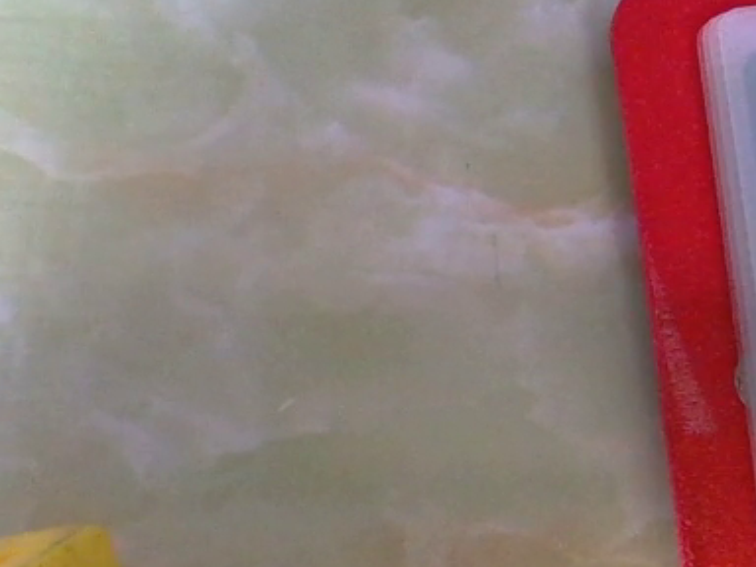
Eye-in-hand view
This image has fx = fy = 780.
In gripper terms, how much left/right and up/down until the tool tip points at the small bright red card holder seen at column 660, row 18?
1. left by 21 millimetres and up by 52 millimetres
2. right by 21 millimetres and up by 52 millimetres
3. right by 21 millimetres and down by 52 millimetres
4. left by 21 millimetres and down by 52 millimetres
Answer: 2.
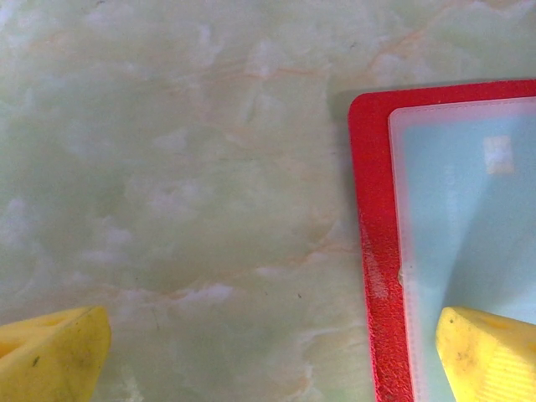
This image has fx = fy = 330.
In gripper terms, how much left/right and up/down until the tool tip points at the teal credit card?
1. right by 56 millimetres and down by 37 millimetres
2. right by 56 millimetres and up by 37 millimetres
3. left by 56 millimetres and up by 37 millimetres
4. left by 56 millimetres and down by 37 millimetres
Answer: 2.
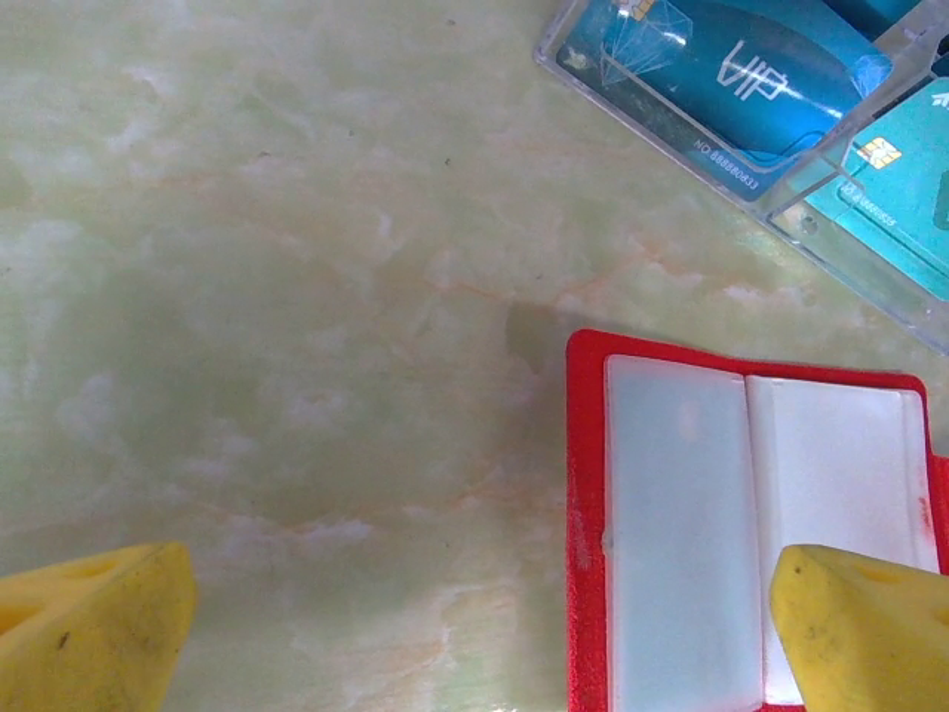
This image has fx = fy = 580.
In gripper terms, how much left/right and up/down until the tool tip points at the teal credit card?
1. left by 144 millimetres and down by 20 millimetres
2. right by 144 millimetres and down by 20 millimetres
3. right by 144 millimetres and up by 20 millimetres
4. left by 144 millimetres and up by 20 millimetres
Answer: 3.
